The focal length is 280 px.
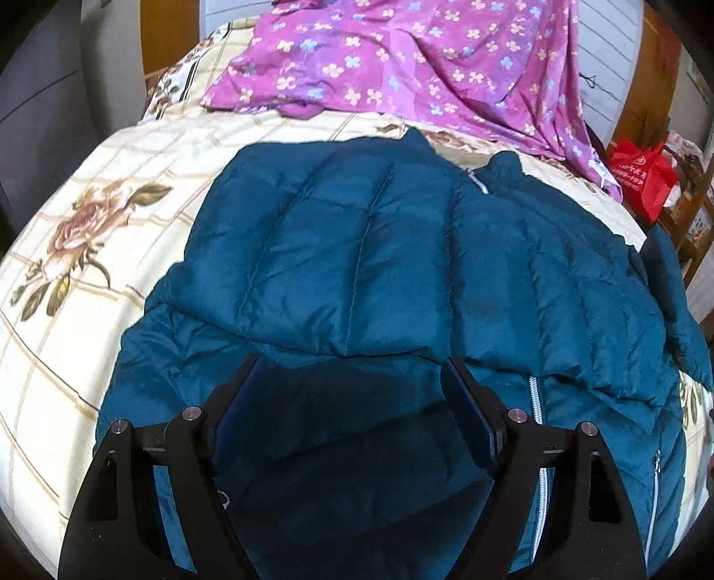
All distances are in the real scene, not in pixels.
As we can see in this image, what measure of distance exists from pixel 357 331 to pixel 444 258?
0.253 ft

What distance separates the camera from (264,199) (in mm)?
195

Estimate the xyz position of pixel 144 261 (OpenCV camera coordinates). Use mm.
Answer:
(-194, -28, 200)

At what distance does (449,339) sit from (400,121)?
0.495 metres

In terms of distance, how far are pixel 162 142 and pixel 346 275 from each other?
0.514 m

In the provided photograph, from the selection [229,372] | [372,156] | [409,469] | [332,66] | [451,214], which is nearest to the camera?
[409,469]

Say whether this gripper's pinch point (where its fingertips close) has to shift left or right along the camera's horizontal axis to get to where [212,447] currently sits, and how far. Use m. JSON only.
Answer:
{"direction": "left", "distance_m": 0.039}

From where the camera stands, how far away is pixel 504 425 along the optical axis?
0.219ft

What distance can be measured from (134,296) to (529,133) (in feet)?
3.285

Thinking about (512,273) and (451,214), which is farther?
(451,214)

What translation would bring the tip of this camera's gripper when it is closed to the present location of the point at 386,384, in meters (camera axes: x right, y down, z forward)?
(0.017, 0.014, 0.009)

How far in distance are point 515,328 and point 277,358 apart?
14.0cm

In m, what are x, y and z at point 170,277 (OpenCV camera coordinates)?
(-0.126, -0.010, 0.159)

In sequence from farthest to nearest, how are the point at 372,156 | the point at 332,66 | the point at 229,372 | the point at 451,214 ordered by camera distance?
the point at 332,66
the point at 372,156
the point at 451,214
the point at 229,372

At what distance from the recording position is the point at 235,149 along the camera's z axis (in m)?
0.347

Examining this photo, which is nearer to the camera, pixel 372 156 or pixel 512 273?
pixel 512 273

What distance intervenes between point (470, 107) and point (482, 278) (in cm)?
80.3

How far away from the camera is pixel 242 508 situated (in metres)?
0.093

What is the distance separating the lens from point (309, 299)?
15.7 centimetres

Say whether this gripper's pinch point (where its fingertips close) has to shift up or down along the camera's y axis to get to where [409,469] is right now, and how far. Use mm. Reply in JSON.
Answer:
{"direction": "down", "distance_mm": 51}

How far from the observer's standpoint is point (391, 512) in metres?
0.096

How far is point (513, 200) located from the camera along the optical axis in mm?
270

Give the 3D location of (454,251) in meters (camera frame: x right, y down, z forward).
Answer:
(0.069, -0.028, 0.177)

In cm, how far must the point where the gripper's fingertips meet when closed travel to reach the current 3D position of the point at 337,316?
3.2

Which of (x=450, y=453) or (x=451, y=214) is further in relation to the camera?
(x=451, y=214)

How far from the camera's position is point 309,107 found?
473 millimetres

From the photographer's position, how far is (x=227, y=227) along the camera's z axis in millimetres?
175
